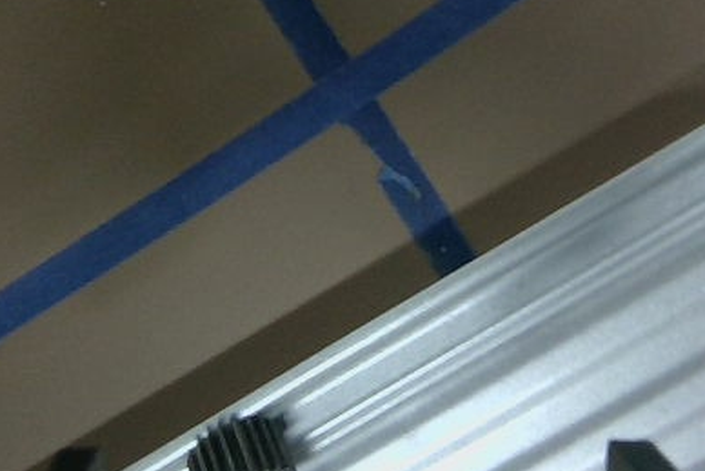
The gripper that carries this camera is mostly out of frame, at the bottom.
Operator: The ribbed metal tray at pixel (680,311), left of the hand or right of it?
Robot: right
Operator: Find the gripper-frame vertical offset from the pointing axis to the ribbed metal tray. [cm]
Robot: up 2.3
